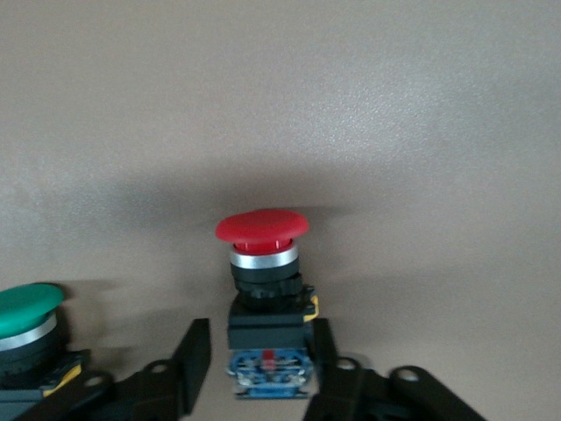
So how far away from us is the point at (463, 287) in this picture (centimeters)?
16.4 cm
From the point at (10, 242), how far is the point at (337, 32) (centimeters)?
19.5 cm
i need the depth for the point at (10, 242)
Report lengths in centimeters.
17.6 cm
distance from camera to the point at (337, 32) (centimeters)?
15.1 cm
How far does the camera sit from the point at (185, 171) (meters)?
0.165 m
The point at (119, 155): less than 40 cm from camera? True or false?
true
